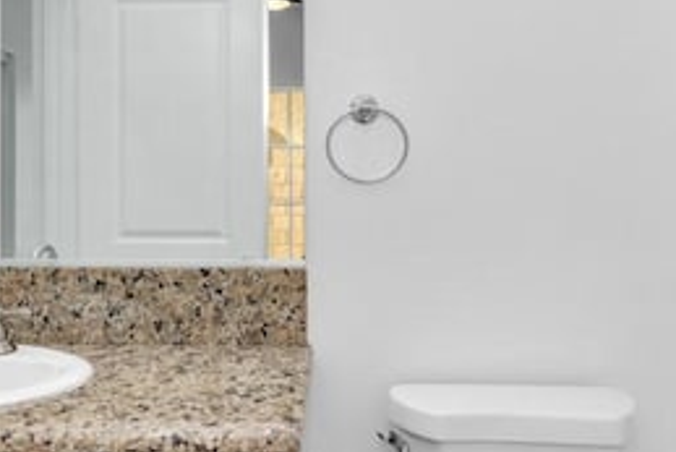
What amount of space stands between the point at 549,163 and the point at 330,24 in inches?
19.8

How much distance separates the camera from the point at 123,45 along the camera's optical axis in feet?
6.18

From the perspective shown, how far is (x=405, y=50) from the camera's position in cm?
187

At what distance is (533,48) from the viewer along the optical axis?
187 cm

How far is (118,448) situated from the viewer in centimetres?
125

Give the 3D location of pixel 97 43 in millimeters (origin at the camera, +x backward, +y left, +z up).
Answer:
(-1887, 478, 364)

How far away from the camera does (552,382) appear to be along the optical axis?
1878 mm

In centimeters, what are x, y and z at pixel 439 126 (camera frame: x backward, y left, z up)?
(-188, -20, 19)

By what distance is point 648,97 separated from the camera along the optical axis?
1866 mm

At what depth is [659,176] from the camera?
73.6 inches

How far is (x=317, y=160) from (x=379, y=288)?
278mm

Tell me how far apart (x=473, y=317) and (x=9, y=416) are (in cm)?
91

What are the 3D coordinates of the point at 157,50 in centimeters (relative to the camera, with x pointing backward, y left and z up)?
(-188, 36, 35)

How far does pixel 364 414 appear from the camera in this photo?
6.21 feet

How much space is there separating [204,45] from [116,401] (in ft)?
2.51

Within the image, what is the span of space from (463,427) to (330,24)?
0.80 m

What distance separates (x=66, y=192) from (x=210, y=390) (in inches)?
24.2

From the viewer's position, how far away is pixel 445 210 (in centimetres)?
188
